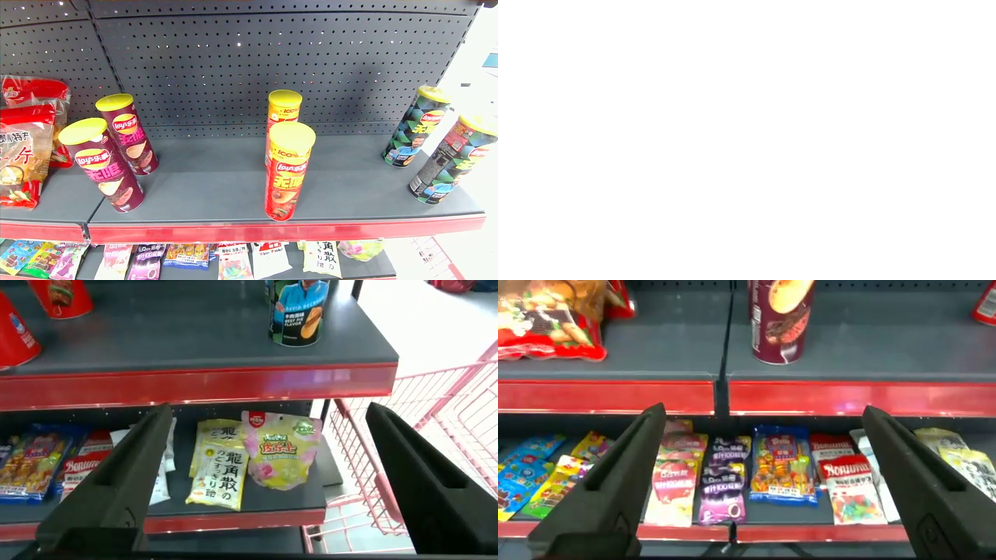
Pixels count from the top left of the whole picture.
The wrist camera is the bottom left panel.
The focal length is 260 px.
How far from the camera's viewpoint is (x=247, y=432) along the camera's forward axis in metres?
0.560

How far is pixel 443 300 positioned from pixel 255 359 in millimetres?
3142

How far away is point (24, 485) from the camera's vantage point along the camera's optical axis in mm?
623

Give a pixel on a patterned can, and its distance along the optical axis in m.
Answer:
(299, 311), 0.279 m

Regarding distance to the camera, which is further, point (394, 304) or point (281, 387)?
point (394, 304)

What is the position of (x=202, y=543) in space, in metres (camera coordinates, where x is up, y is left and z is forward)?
(-0.446, 0.161, 0.914)

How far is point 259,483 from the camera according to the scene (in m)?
0.638

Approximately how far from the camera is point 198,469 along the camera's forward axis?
651mm

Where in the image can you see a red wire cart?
[443,435]

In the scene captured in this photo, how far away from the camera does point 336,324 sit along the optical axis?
34.8 centimetres

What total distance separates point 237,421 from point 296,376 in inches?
19.14

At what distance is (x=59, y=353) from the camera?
1.050ft

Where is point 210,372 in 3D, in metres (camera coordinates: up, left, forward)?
(0.051, 0.042, 0.291)

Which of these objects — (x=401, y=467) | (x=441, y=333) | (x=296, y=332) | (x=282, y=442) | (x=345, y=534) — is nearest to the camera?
(x=401, y=467)

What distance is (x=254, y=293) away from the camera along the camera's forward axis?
1.458 feet

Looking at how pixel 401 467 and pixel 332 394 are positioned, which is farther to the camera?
pixel 332 394

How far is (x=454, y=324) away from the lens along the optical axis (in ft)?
7.475

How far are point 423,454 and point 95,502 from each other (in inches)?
4.27

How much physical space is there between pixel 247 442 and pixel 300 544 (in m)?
0.544
